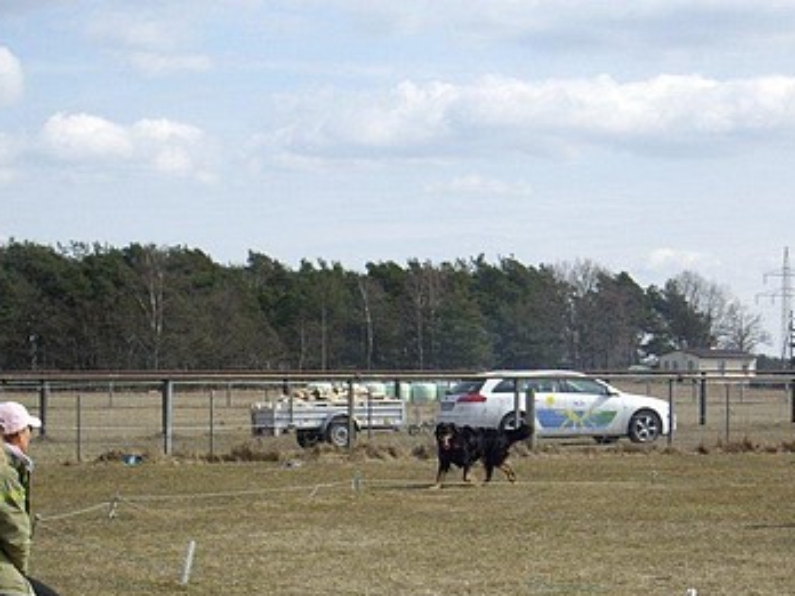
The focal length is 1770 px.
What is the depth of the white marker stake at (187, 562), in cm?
1315.6
